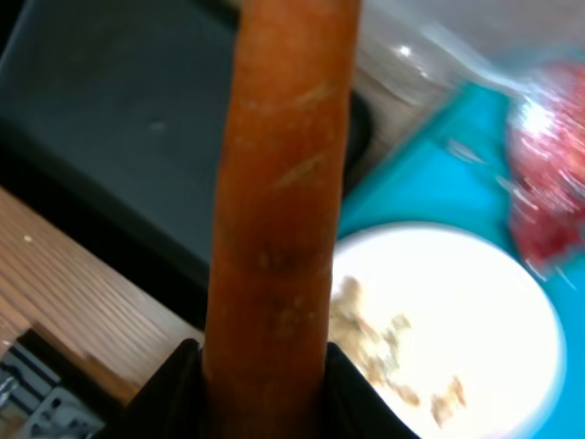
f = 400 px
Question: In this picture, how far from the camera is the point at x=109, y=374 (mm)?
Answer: Approx. 323 millimetres.

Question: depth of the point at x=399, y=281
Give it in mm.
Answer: Approx. 283 millimetres.

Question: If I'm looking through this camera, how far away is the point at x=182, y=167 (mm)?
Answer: Approx. 281 millimetres.

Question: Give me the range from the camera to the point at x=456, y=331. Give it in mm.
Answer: Approx. 286 millimetres.

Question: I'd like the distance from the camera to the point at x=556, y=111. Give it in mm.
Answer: Approx. 250 millimetres.

